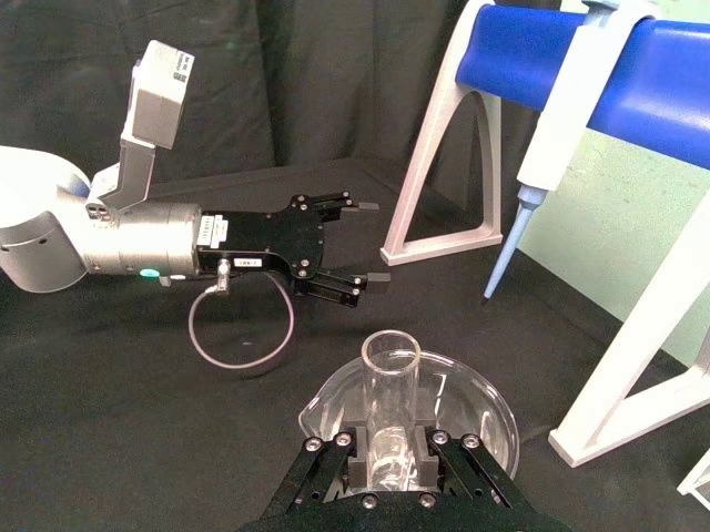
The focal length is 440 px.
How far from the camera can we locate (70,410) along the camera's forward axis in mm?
341

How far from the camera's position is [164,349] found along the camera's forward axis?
399 mm

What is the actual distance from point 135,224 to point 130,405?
147mm

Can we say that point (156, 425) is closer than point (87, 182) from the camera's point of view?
Yes

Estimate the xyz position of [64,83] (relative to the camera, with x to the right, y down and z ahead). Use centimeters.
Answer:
(-40.0, -25.4, 59.8)

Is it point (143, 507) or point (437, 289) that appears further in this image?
point (437, 289)

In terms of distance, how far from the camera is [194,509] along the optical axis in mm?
282

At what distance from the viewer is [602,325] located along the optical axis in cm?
44.6

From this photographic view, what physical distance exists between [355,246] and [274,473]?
314mm

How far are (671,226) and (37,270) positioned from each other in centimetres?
80.2

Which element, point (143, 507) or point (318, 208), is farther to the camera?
point (318, 208)

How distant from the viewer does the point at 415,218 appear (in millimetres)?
626

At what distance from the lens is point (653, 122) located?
0.262 m

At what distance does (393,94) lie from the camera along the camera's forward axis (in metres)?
0.768

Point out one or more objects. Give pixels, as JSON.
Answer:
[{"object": "test tube", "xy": [391, 378]}]

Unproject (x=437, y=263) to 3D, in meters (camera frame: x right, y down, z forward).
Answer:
(0.102, -0.005, 0.534)

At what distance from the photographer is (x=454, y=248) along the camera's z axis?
0.554 m

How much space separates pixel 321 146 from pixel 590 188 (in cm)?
48.9
